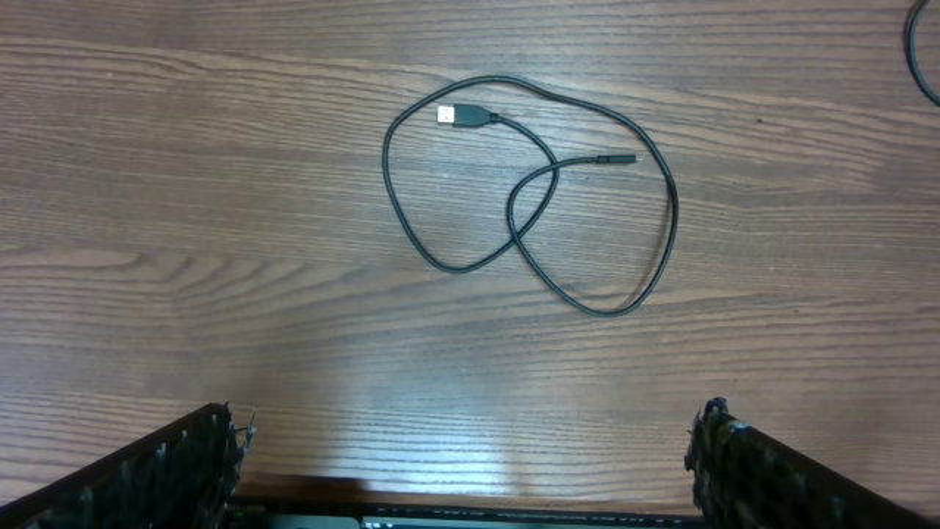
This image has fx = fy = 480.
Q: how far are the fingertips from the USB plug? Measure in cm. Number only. 32
